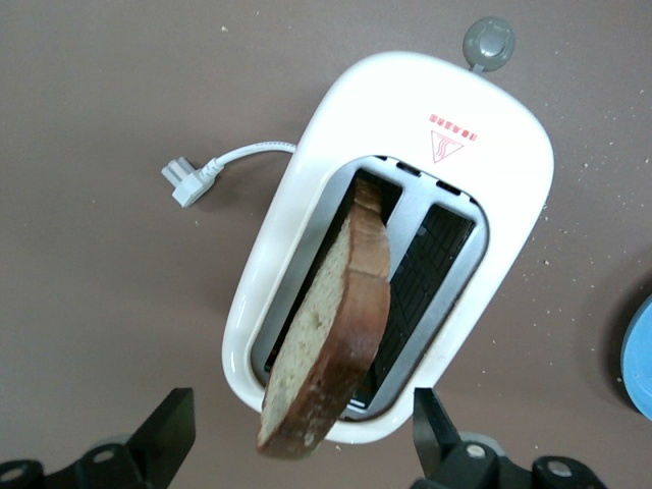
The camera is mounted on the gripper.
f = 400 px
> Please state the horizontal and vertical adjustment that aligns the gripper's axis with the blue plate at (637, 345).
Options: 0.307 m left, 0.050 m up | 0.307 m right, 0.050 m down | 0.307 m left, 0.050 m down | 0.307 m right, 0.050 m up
0.307 m right, 0.050 m down
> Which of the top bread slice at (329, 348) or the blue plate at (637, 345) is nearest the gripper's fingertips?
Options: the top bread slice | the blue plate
the top bread slice
